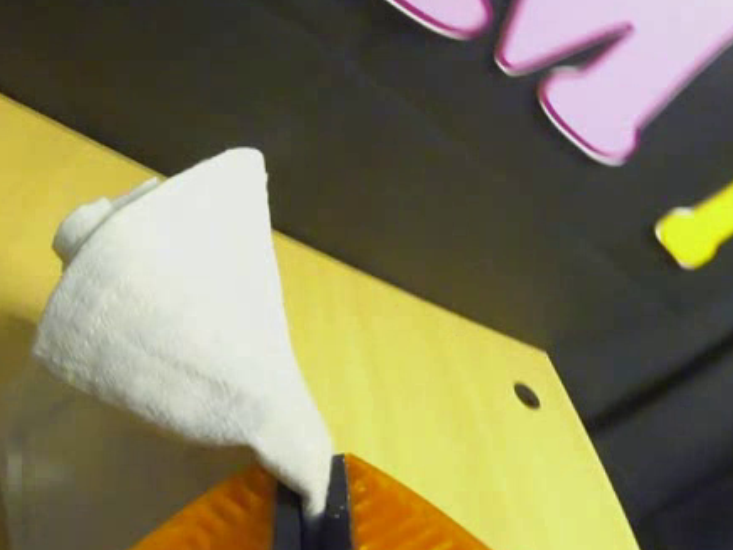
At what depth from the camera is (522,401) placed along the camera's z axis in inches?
31.70

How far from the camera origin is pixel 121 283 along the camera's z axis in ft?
0.368

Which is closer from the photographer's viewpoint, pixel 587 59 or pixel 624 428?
pixel 587 59

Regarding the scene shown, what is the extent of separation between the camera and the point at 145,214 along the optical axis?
4.68 inches

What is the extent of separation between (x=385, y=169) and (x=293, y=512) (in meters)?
0.494

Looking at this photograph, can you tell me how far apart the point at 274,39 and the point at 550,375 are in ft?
2.721

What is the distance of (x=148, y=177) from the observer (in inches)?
22.84

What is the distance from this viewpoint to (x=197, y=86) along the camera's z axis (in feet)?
1.530

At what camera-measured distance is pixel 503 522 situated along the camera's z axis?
543 millimetres

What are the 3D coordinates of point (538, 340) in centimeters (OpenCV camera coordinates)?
(31.5, 14.0, 94.6)

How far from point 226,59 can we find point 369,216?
0.912 feet

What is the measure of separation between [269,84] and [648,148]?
0.410 m

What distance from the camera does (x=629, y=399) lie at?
1.101 meters

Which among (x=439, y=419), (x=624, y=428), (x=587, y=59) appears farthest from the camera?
(x=624, y=428)

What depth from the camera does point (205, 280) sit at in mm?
124

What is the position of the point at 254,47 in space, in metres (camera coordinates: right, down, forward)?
(-0.096, -0.224, 0.423)

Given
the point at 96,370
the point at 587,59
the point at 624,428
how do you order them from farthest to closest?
the point at 624,428, the point at 587,59, the point at 96,370

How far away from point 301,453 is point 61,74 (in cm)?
52.8

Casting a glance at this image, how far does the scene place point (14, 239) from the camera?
1.261 feet

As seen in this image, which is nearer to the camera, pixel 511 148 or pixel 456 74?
pixel 456 74

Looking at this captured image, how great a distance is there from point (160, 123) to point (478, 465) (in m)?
0.567

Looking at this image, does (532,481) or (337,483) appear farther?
(532,481)

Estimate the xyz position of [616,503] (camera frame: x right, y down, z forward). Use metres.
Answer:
(0.412, 0.432, 0.744)
